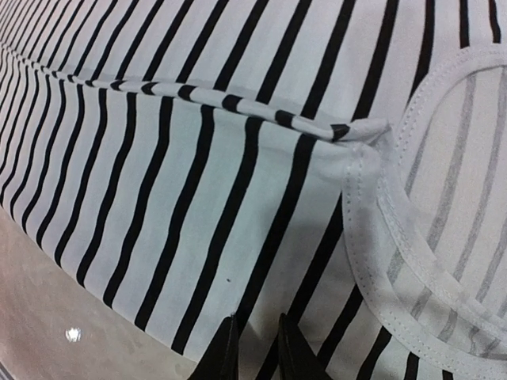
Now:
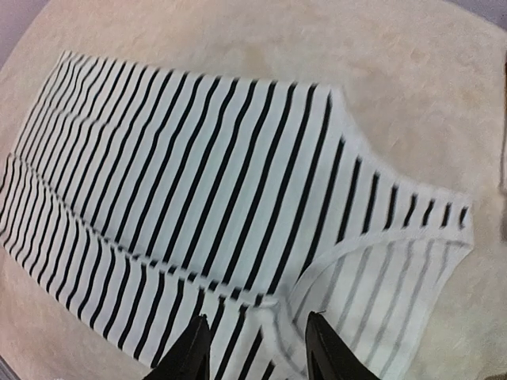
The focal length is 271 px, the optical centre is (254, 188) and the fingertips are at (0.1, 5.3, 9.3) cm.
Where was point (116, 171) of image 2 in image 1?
out of view
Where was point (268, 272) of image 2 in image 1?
[346, 92]
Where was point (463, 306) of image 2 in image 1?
out of view
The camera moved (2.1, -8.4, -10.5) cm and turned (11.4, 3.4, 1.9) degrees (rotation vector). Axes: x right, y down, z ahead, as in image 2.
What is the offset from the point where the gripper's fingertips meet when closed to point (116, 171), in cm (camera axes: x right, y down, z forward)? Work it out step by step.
Same point in image 1: out of view, so can't triangulate
Estimated depth ≈ 24.5 cm
Right of the camera ≈ -13.8 cm
Down from the camera ≈ -1.7 cm
From the fingertips = (right, down, depth) - fingertips = (-13.8, -1.7, 24.5) - (0.1, 5.3, 9.3) = (-13.9, -7.0, 15.2) cm
Is that point where the fingertips would close? no
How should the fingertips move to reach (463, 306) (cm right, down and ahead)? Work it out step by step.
Same point in image 1: out of view, so can't triangulate
Estimated depth ≈ 17.3 cm
Right of the camera ≈ 18.4 cm
Down from the camera ≈ 10.4 cm
From the fingertips = (right, down, depth) - fingertips = (18.4, 10.4, 17.3) - (0.1, 5.3, 9.3) = (18.3, 5.1, 8.0) cm
Is that point where the fingertips would close? no
